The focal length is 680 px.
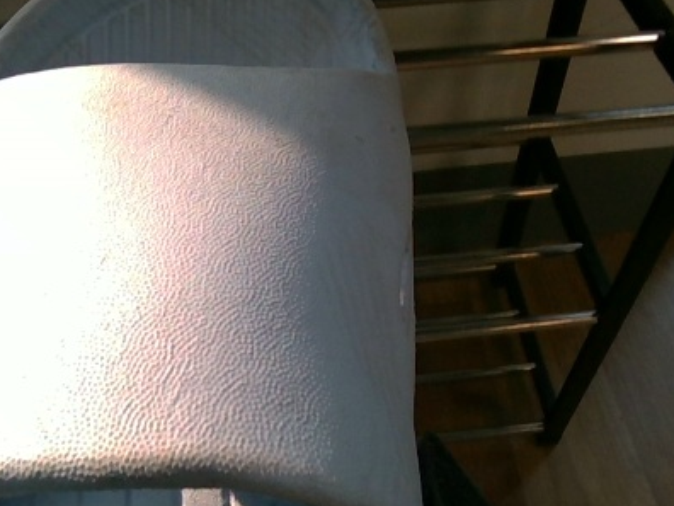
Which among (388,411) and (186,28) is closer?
(388,411)

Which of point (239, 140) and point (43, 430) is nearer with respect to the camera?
point (43, 430)

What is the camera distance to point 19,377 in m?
0.068

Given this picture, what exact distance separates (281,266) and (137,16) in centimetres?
9.1

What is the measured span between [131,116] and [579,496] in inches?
21.79

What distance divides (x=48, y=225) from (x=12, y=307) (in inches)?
0.47

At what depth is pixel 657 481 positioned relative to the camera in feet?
1.803

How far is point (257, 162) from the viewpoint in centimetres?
8.9

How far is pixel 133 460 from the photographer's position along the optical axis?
61 millimetres

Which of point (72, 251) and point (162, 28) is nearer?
point (72, 251)

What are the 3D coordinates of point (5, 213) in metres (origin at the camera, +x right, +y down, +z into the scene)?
(-0.041, -0.005, 0.085)

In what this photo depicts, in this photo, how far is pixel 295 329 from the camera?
7.4 cm

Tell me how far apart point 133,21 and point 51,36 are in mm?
17

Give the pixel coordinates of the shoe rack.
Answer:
[513,46]

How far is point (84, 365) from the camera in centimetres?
6.8

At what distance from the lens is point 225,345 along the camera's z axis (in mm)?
70

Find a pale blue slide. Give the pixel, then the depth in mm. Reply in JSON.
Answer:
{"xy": [157, 261], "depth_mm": 77}

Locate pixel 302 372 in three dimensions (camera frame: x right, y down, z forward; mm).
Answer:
(-4, 13, 71)

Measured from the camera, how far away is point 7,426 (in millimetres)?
64
